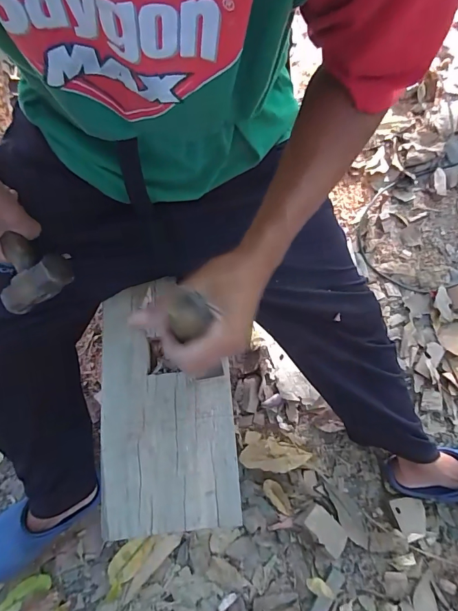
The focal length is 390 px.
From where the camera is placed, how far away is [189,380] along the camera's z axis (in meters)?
0.505

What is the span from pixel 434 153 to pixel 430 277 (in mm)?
337

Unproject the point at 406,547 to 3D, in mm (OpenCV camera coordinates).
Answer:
(351, 478, 762)

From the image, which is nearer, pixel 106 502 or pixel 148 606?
pixel 106 502

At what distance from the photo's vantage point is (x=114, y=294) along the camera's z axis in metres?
0.530

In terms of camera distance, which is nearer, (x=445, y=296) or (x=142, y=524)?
(x=142, y=524)

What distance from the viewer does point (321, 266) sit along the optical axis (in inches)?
22.74

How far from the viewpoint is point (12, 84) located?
1.023 meters

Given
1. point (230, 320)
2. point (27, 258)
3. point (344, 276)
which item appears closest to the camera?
point (230, 320)

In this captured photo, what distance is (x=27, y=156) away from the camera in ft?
1.549

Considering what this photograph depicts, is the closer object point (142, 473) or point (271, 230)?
point (271, 230)

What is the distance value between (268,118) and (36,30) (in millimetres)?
291

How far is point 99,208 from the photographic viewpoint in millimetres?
504

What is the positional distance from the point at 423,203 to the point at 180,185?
785 mm

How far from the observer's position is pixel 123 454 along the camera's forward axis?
47.7 cm

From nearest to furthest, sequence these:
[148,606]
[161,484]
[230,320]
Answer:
1. [230,320]
2. [161,484]
3. [148,606]

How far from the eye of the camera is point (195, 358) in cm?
32.0

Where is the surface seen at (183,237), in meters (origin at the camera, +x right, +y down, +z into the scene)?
(-0.062, -0.093, 0.522)

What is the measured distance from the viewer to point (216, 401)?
0.500 metres

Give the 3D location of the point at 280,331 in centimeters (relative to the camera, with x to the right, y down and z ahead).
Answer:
(8.1, 4.1, 60.2)

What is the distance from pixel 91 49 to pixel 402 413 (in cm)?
70.6

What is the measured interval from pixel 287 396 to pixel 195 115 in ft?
2.106

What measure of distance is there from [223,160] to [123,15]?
0.796ft
